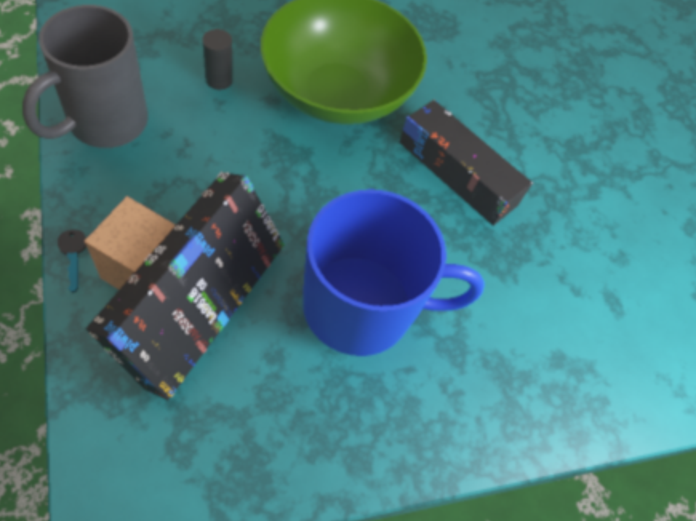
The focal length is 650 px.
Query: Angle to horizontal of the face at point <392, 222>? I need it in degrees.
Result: 88
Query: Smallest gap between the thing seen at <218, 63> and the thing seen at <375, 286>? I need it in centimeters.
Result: 20.3
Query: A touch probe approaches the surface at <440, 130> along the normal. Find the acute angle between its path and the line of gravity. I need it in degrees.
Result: 0
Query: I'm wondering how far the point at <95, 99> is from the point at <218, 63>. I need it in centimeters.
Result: 12.1
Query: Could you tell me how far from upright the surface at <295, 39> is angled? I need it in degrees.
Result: 39
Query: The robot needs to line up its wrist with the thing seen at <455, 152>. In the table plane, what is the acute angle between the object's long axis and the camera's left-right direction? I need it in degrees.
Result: 47
